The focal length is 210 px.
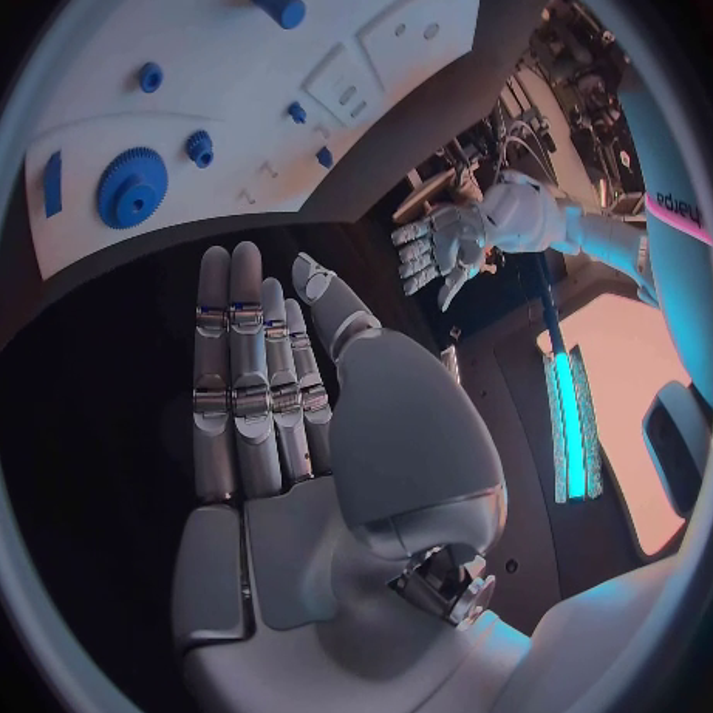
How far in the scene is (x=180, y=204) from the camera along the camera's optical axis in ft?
0.490

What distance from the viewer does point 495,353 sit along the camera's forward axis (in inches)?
81.25

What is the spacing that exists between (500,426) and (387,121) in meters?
1.870

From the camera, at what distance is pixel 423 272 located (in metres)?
0.349

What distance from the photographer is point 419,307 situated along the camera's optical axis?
254.6 cm

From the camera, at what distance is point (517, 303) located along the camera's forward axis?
2200 mm

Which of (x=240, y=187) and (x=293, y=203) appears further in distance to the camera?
(x=293, y=203)

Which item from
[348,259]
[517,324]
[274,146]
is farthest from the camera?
[517,324]

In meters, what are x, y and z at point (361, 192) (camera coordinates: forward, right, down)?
(0.528, 0.016, -0.375)

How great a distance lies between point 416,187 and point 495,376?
159.2 cm

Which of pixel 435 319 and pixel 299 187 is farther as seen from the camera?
pixel 435 319

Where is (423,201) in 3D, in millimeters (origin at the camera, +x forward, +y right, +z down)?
(1568, 582, -1065)

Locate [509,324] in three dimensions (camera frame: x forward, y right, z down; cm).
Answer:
(215.7, 187.6, -30.8)

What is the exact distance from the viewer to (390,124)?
28.9 cm

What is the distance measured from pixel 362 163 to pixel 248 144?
0.294 m

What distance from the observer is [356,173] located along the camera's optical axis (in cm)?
40.3

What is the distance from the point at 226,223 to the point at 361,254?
1199 mm

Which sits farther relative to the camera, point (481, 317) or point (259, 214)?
point (481, 317)

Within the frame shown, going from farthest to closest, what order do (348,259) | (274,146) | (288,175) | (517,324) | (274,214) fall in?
(517,324) > (348,259) > (274,214) > (288,175) > (274,146)

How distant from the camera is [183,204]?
153mm

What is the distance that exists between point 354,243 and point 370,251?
0.302m

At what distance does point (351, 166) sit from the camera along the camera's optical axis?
1.172ft

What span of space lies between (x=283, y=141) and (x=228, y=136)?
8.0 centimetres
